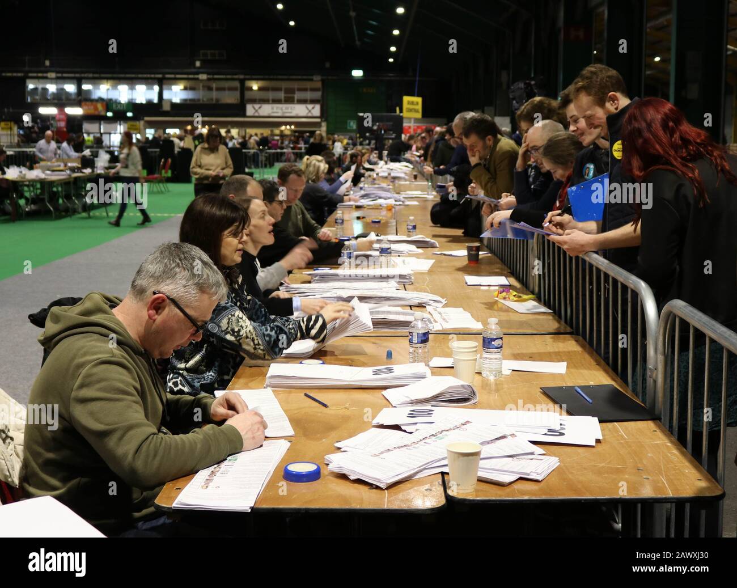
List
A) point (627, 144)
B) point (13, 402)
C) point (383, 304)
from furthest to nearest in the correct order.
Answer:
point (383, 304) → point (627, 144) → point (13, 402)

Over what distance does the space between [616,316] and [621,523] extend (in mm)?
866

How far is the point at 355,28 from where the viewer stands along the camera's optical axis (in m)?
31.6

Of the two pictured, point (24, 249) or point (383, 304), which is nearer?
point (383, 304)

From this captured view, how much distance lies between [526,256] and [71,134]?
28.4 metres

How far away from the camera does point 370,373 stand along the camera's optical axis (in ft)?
9.21

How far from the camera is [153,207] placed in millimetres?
17250

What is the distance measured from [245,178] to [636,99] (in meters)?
2.21

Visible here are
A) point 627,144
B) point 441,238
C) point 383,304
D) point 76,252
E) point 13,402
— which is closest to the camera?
point 13,402

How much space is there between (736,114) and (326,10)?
15669 millimetres

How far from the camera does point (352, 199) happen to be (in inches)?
392

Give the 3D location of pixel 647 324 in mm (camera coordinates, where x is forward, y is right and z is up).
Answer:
(2609, 905, -97)

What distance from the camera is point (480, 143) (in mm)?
6207

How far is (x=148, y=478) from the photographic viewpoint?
192 cm

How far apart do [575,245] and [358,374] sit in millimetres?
1059

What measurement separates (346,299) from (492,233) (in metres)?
0.98

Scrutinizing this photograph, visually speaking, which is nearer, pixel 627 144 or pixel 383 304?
pixel 627 144

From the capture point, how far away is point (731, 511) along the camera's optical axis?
338cm

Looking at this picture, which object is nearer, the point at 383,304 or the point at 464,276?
the point at 383,304

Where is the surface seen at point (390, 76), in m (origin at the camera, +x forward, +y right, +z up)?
(39.06, 1.09, 10.56)

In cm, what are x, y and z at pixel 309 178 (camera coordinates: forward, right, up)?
(945, -69, 135)

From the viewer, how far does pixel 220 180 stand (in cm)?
1205

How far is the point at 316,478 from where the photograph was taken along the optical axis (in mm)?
1964
